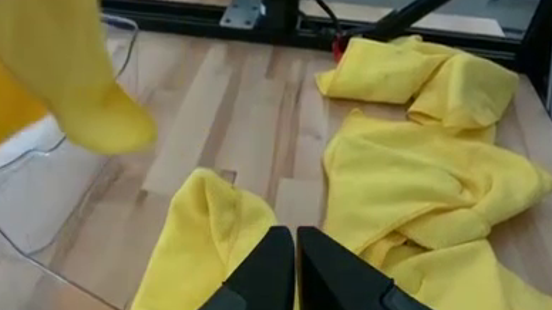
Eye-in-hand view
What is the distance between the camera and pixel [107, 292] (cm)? 35.6cm
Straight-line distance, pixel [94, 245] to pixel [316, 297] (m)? 0.350m
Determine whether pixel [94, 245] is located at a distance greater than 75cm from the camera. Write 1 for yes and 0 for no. 0
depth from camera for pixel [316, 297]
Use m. 0.083m
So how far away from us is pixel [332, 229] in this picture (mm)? 375mm
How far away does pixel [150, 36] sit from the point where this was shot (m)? 0.682m
